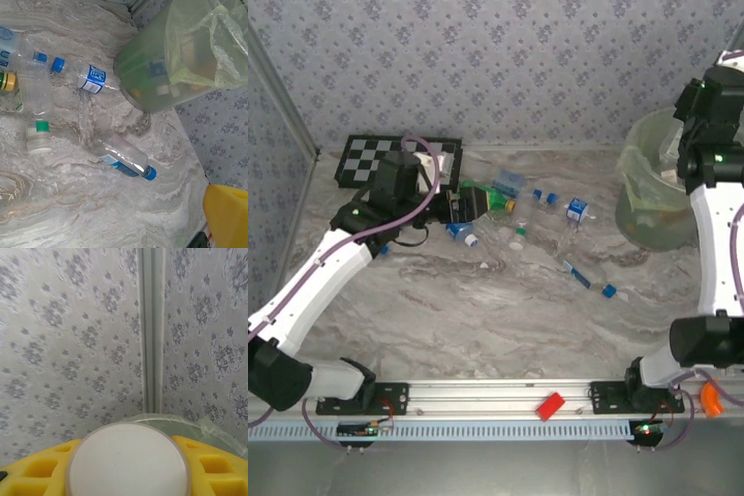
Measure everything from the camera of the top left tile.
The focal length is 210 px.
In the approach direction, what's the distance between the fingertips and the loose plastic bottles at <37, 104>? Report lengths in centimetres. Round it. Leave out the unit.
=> 26
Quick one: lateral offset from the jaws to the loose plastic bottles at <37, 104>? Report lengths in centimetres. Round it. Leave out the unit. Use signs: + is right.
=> -10
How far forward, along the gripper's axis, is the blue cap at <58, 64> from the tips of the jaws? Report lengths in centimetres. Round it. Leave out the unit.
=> 37
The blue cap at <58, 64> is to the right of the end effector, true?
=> Nope
